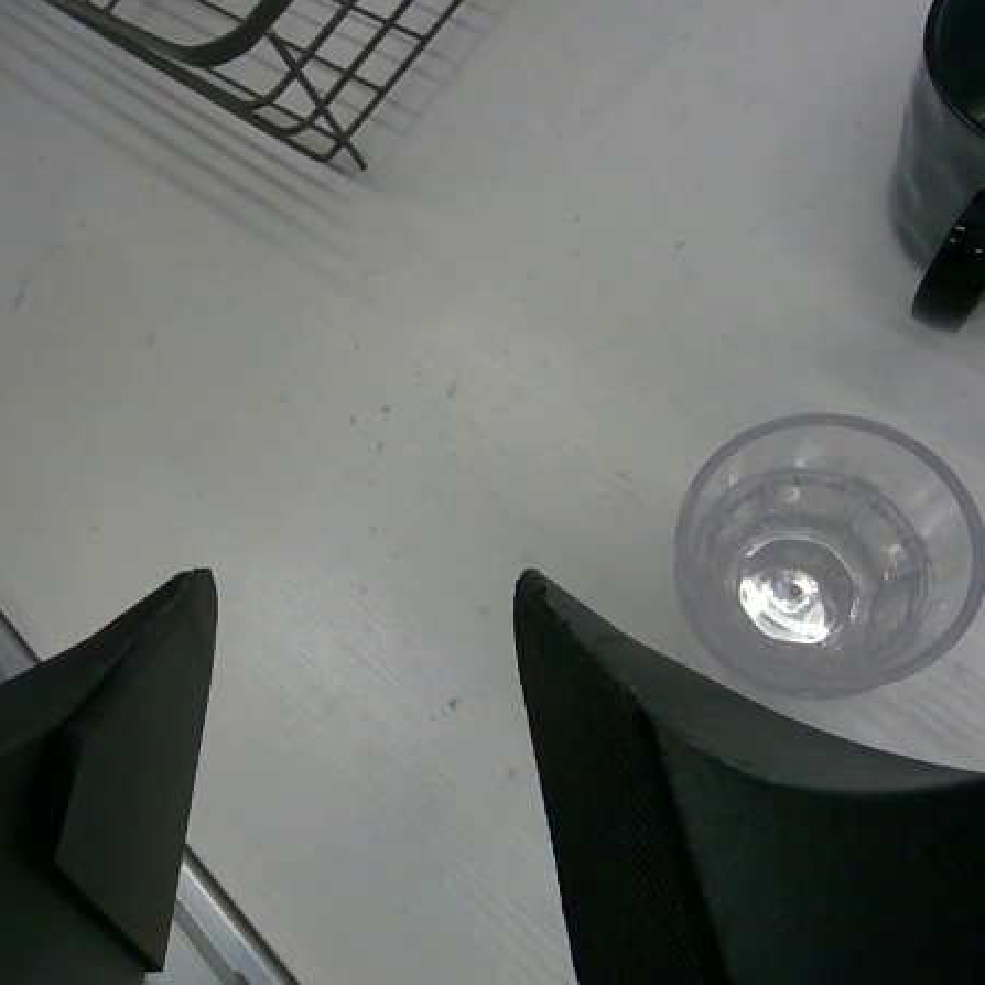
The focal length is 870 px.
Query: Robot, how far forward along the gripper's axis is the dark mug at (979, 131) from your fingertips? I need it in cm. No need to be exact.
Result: Approximately 13 cm.
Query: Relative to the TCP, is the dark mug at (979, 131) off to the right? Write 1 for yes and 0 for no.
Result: 1
